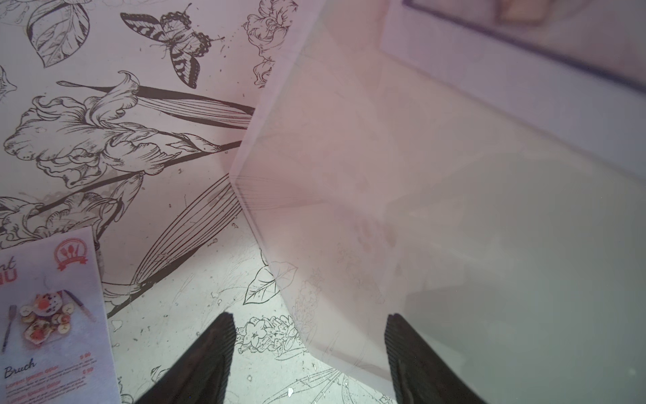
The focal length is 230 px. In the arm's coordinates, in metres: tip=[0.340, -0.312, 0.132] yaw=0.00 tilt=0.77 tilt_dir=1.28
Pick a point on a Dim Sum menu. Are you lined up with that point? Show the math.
Dim Sum menu: pixel (57, 365)
Going straight down, the gripper lands at: (279, 292)
Gap right in the picture: about -0.156 m
Gap up in the picture: about -0.043 m
Picture right, in the arm's axes = (cos(yaw), sin(yaw)) = (cos(0.00), sin(0.00)) = (1.000, 0.000)
Picture up, in the arm's axes = (-sin(yaw), cos(yaw)) = (0.000, 1.000)
Move = gap right * picture right + gap up * picture up = -0.156 * (1.000, 0.000) + (-0.043) * (0.000, 1.000) = (-0.156, -0.043) m
Target = tip + move = (0.340, -0.312) + (-0.156, -0.043) = (0.184, -0.355) m
Length of the move = sqrt((-0.156)^2 + (-0.043)^2) = 0.162 m
Lined up (within 0.02 m)? 0.162 >= 0.02, so no
